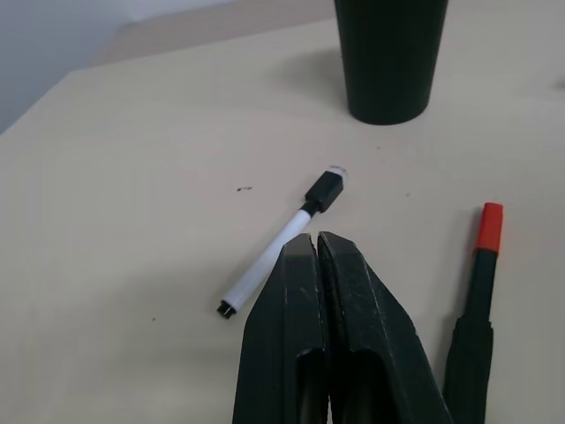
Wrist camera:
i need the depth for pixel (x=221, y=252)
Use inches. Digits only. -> 7.5
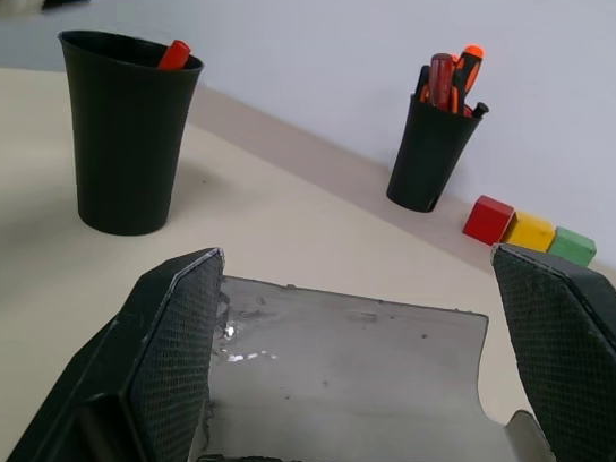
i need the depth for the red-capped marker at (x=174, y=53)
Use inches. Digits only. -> 10.4
